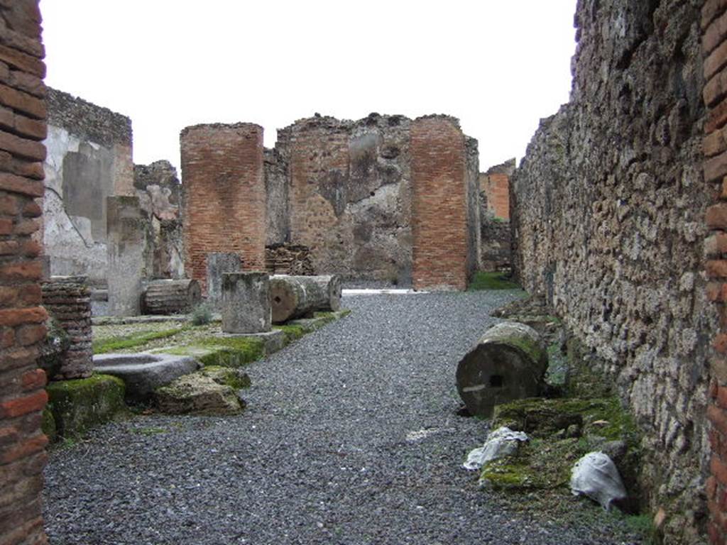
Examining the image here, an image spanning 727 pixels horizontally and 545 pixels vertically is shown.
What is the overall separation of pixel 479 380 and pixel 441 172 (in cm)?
1217

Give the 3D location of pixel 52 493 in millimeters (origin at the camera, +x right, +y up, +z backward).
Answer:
(-1578, -1124, -3518)

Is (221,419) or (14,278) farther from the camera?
(221,419)

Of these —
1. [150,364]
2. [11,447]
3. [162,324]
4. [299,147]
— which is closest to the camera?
[11,447]

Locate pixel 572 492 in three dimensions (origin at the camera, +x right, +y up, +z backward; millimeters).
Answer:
(974, -1023, -3225)

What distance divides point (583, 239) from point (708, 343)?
360 centimetres

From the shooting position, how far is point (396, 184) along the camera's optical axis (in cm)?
1859

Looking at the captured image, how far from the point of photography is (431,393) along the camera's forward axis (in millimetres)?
6043

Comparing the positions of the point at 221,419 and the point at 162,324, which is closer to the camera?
the point at 221,419

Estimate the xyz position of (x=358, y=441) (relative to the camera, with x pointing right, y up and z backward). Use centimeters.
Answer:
(-3, -112, -461)

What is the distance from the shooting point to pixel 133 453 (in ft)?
14.0

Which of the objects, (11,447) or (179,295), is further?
(179,295)

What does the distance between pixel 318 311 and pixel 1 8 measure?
938 cm

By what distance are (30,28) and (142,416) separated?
349 cm

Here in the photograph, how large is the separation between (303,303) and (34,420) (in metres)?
7.96

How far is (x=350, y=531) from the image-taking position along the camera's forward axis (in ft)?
10.1

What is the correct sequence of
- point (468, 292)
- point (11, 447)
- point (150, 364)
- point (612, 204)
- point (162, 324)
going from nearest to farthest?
1. point (11, 447)
2. point (612, 204)
3. point (150, 364)
4. point (162, 324)
5. point (468, 292)

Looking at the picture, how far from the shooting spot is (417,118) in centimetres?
1700

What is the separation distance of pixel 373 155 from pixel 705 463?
16829 mm

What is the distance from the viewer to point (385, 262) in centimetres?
1855

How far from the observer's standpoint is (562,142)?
818cm

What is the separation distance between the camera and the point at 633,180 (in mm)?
3807

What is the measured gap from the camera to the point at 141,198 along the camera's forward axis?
78.8 ft
